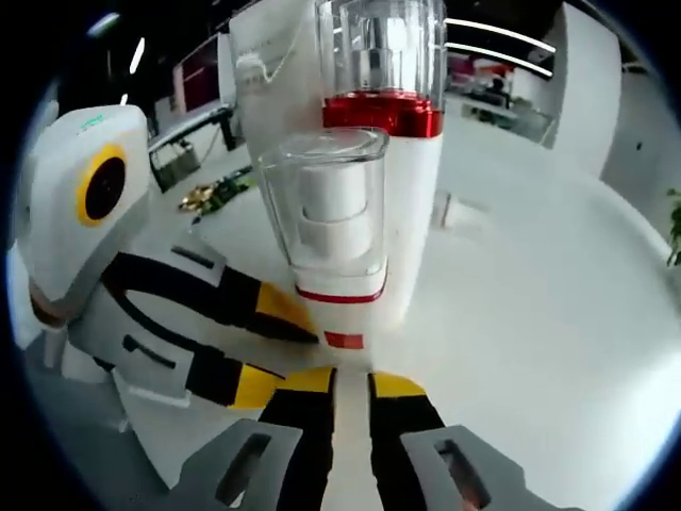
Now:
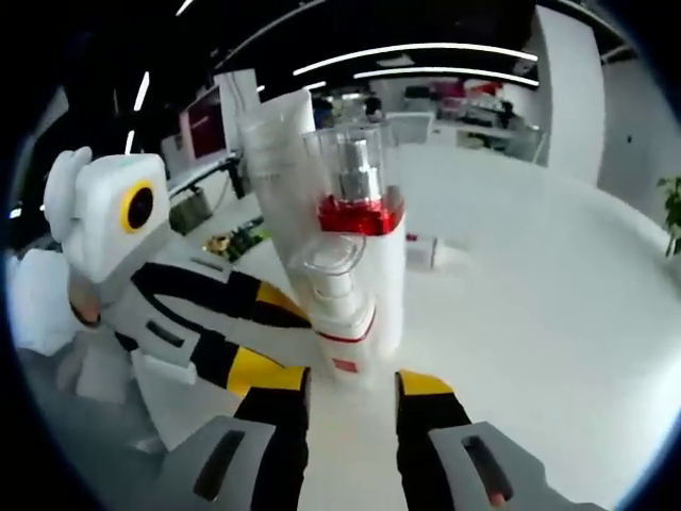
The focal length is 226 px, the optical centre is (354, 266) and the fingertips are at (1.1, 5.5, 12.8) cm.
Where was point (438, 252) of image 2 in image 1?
[451, 209]
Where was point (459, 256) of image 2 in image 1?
[472, 216]
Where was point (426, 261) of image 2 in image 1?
[438, 216]
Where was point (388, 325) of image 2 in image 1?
[402, 283]
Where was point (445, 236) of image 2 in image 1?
[458, 195]
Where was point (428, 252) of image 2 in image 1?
[441, 207]
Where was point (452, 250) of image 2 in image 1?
[466, 209]
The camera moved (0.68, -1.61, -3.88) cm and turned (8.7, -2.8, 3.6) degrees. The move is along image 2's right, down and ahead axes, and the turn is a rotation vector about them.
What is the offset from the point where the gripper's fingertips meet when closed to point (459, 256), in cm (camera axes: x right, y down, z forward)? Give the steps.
In image 1: (472, 216)
Lens distortion: too large to triangulate
Depth: about 24.5 cm
Right of the camera: about 12.3 cm
Down from the camera: about -1.2 cm
Offset = (right, down, depth) - fingertips = (12.3, -1.2, 24.5) - (1.1, 5.5, 12.8) = (11.2, -6.7, 11.7) cm
Between the fingers? no
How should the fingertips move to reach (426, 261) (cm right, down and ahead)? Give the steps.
In image 1: (438, 216)
Lens distortion: too large to triangulate
Depth: about 24.7 cm
Right of the camera: about 8.1 cm
Down from the camera: about -0.6 cm
Offset = (right, down, depth) - fingertips = (8.1, -0.6, 24.7) - (1.1, 5.5, 12.8) = (7.0, -6.1, 11.9) cm
Between the fingers? no
